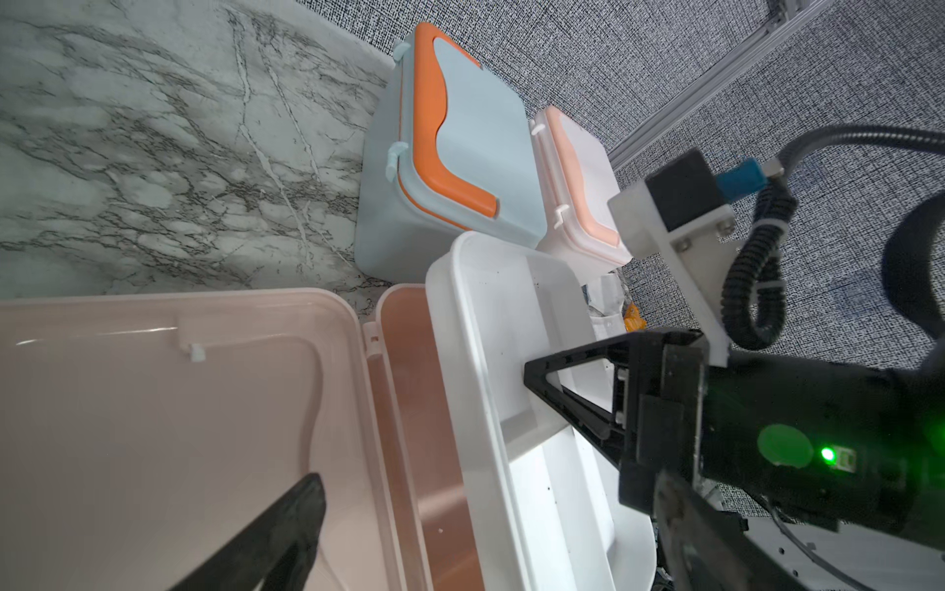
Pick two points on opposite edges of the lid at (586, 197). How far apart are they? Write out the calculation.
Actual span ≈ 21.5 cm
Edge pixels: (553, 106), (609, 259)
Apparent span = √((609 - 553)² + (259 - 106)²) = 163 px
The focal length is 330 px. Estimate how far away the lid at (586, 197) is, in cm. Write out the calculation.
Distance = focal length · actual span / apparent span = 330 · 21.5 / 163 = 43.5 cm
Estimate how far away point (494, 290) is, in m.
0.217
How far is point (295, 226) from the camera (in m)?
0.324
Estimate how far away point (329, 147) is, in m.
0.384
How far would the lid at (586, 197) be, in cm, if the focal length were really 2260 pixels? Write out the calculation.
Distance = focal length · actual span / apparent span = 2260 · 21.5 / 163 = 298.1 cm
